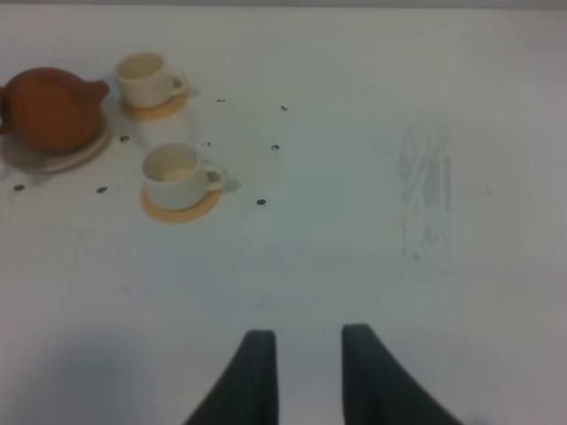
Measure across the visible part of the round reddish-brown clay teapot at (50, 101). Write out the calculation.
Real span ~ 8.1 cm
Edges: (37, 151), (60, 69)
Span in the image = sqrt((60 - 37)**2 + (151 - 69)**2) = 85 px
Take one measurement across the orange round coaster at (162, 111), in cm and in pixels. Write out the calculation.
Real span ~ 6.5 cm
Edges: (122, 111), (182, 105)
Span in the image = sqrt((182 - 122)**2 + (111 - 105)**2) = 60 px
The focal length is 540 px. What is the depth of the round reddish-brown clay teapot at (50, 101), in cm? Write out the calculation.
Depth = focal length * real span / span in the image = 540 * 8.1 / 85 = 51.5 cm
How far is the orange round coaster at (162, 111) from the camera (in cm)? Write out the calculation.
Depth = focal length * real span / span in the image = 540 * 6.5 / 60 = 58.5 cm
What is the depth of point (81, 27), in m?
0.714
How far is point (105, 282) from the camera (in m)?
0.436
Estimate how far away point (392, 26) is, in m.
0.655
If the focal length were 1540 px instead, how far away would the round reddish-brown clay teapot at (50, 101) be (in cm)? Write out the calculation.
Depth = focal length * real span / span in the image = 1540 * 8.1 / 85 = 146.8 cm
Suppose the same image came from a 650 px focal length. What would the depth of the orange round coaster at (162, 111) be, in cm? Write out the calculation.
Depth = focal length * real span / span in the image = 650 * 6.5 / 60 = 70.4 cm
